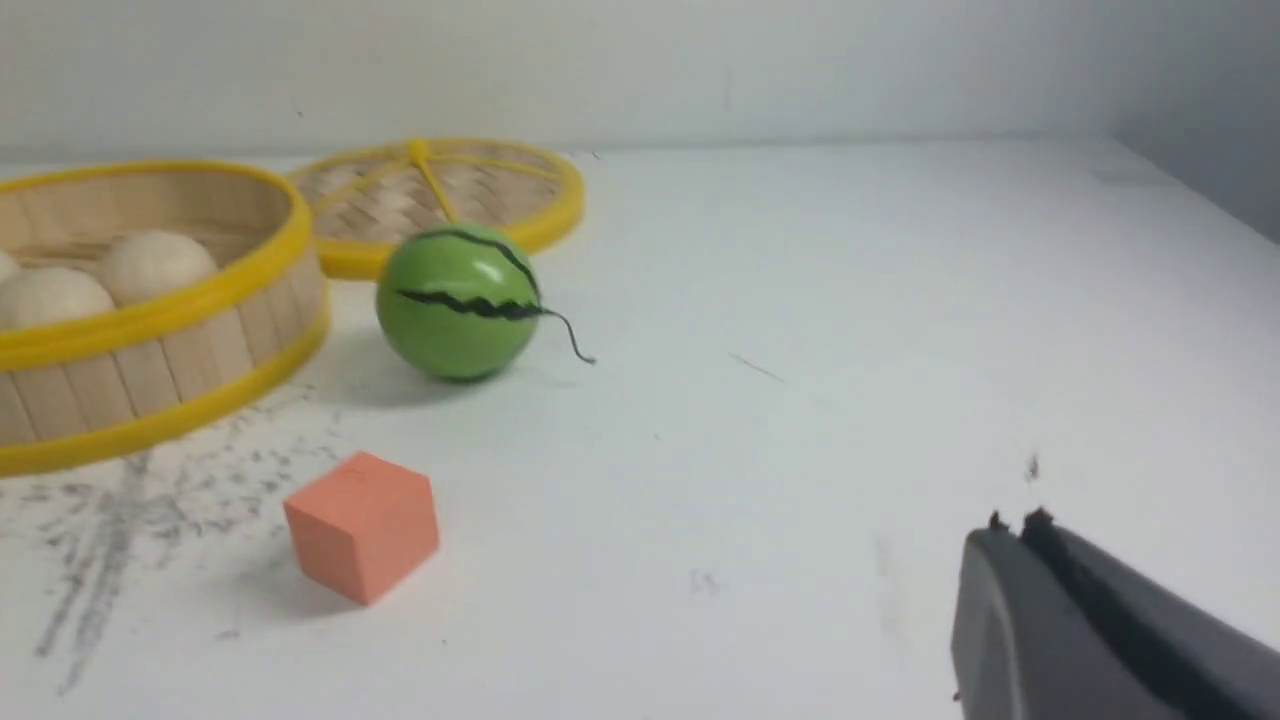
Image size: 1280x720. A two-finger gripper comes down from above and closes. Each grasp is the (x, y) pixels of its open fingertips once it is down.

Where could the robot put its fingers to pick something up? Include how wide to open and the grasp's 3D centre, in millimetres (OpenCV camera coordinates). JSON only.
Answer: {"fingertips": [[317, 612], [454, 504]], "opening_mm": 65, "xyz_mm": [-97, 64, 328]}

